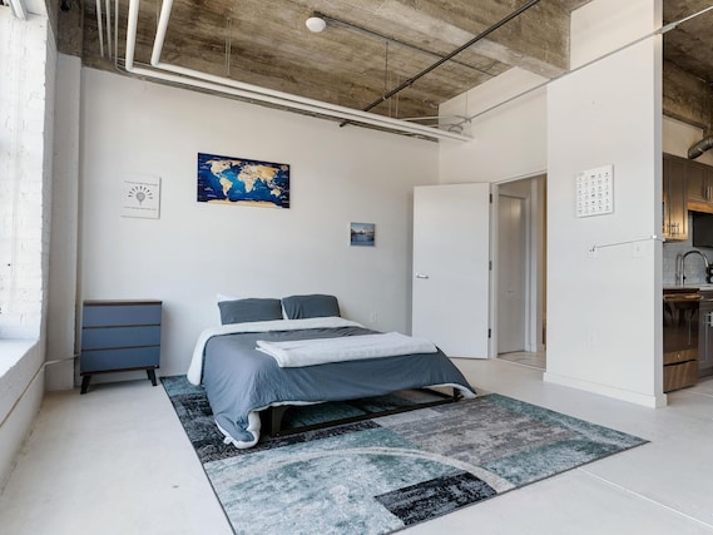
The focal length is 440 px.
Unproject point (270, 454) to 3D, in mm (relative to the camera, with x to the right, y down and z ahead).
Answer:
(-493, 1066, 2503)

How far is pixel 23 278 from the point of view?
3158 mm

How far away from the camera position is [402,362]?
10.8 feet

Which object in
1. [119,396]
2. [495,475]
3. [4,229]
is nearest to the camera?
[495,475]

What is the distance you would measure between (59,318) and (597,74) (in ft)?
17.2

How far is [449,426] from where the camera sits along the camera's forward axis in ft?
9.61

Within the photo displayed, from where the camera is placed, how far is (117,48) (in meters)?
4.03

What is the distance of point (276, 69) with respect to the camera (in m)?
5.02

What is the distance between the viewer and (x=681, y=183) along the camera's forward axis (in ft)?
15.6

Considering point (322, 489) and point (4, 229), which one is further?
point (4, 229)

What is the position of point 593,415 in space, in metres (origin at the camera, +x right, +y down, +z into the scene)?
(1.74, 1.08, 3.19)

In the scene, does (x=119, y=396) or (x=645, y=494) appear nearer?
(x=645, y=494)

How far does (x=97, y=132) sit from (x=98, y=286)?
1452mm

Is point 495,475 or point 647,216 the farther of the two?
point 647,216

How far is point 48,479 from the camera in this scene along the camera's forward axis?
2.16 m

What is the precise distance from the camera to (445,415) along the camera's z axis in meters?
3.17

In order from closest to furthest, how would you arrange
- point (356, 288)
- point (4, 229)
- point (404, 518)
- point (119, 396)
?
point (404, 518), point (4, 229), point (119, 396), point (356, 288)

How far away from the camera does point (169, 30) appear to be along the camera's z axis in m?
4.29

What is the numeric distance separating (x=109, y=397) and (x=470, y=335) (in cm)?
393

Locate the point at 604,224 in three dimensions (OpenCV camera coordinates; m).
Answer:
(2.17, -0.37, 3.81)

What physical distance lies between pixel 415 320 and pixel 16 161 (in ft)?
14.2

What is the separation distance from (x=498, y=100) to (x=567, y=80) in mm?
1222

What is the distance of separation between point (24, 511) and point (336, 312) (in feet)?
11.3
